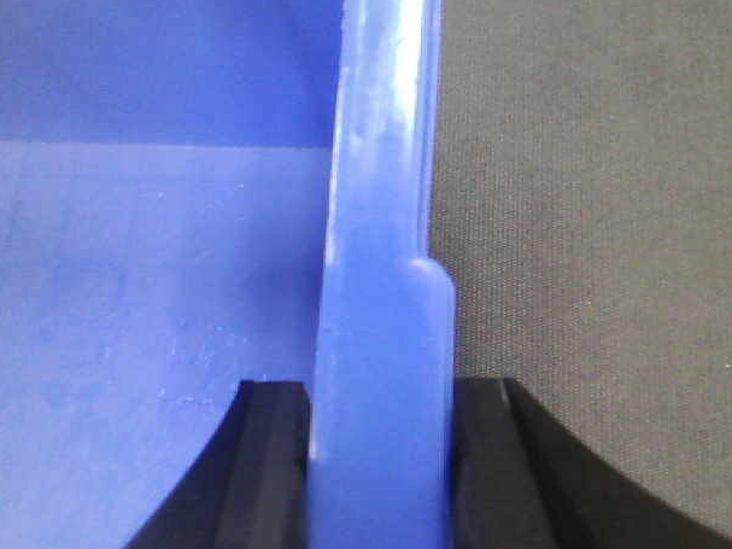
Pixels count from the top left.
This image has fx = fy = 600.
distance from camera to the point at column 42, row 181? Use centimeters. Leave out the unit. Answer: 30.7
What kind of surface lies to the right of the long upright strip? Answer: A grey-brown, finely textured surface
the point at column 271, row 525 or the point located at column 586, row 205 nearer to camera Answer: point at column 271, row 525
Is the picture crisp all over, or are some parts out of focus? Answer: Some parts are soft, especially the dark gripper fingers near the bottom.
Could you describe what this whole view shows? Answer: This is a close view of smooth blue surfaces that look like part of a bin, with a raised blue edge running from top to bottom. A grey-brown textured surface fills the right side. Two dark gripper fingers reach in from the bottom, one on each side of the blue edge.
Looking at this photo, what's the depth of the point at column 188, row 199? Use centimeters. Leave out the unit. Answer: 29.6
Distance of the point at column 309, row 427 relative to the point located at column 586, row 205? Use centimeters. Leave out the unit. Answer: 26.1
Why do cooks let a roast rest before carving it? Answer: Resting helps the meat hold on to its juices when it is cut.
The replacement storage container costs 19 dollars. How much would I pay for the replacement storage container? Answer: 19 dollars
